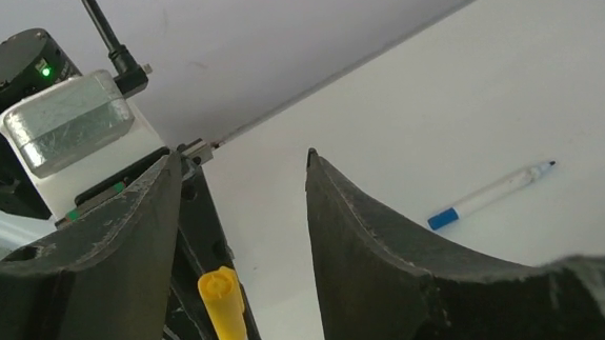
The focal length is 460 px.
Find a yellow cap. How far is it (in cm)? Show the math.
Position in the image: (217, 283)
Edges: (208, 313), (242, 302)
Span in pixels = √((242 - 208)² + (313 - 302)²) = 36 px
True span ≈ 1.2 cm
Distance from the camera = focal length · true span / span in pixels = 460 · 1.2 / 36 = 15.3 cm
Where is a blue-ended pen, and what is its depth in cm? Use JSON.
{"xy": [521, 178], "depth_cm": 53.6}
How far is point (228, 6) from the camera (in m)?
0.700
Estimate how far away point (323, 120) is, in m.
0.722
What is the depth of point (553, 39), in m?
0.669
